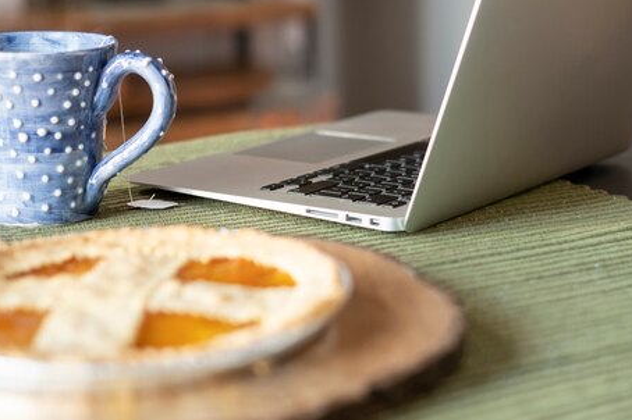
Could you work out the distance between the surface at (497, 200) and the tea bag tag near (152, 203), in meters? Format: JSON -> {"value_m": 0.199}
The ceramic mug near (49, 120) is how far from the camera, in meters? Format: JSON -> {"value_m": 1.082}
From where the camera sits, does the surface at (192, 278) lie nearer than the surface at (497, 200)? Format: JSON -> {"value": true}
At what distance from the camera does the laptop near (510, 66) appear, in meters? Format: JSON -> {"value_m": 1.068}
